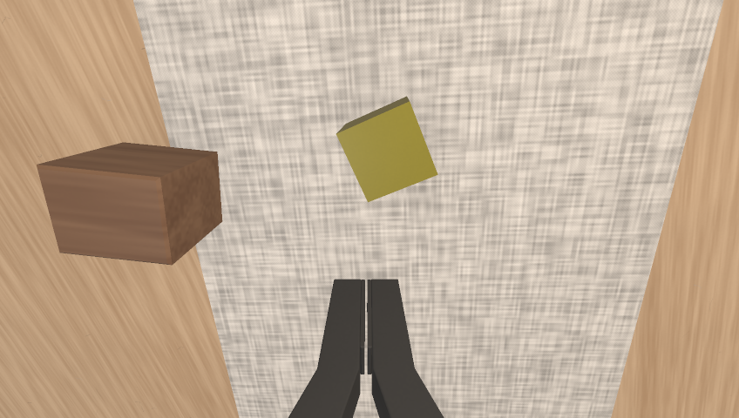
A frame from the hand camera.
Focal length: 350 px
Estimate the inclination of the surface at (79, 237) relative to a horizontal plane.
0 deg
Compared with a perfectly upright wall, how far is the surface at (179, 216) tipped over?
0 deg
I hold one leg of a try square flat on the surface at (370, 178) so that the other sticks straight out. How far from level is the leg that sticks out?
90 deg
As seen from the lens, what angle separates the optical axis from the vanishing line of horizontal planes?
69 deg
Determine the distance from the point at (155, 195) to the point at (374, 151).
74 mm
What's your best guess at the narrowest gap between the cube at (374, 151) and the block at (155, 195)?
57 mm
